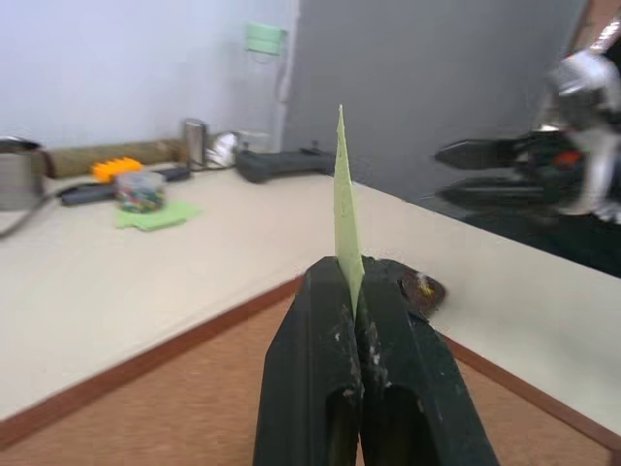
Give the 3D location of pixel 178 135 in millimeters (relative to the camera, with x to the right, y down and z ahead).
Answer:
(-272, -209, 786)

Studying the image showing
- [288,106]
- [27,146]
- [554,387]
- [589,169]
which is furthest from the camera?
[288,106]

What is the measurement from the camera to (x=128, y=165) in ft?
1.980

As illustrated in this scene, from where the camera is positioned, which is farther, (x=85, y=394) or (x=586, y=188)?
(x=586, y=188)

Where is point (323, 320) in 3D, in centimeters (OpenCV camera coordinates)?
(0.2, 1.5, 6.6)

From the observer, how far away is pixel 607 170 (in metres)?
0.260

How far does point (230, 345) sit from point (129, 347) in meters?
0.077

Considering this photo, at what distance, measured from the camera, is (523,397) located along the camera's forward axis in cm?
29.4

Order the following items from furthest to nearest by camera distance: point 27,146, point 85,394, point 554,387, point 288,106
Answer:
point 288,106, point 27,146, point 554,387, point 85,394

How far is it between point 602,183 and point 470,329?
0.594 ft

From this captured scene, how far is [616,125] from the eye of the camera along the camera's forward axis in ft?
0.825

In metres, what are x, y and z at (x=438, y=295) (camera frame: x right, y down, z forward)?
(0.137, 0.064, 0.407)

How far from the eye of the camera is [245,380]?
0.269m

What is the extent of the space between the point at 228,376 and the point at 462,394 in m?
0.239

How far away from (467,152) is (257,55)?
2.191 feet

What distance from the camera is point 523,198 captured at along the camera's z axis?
0.929 ft

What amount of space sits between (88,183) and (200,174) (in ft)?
0.634

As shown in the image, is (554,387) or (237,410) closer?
(237,410)

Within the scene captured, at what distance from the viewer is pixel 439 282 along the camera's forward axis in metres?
0.449

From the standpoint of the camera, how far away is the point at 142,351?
276 mm

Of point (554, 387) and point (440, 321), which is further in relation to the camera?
point (440, 321)

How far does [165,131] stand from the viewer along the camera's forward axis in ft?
2.505

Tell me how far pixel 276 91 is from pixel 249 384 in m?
0.812
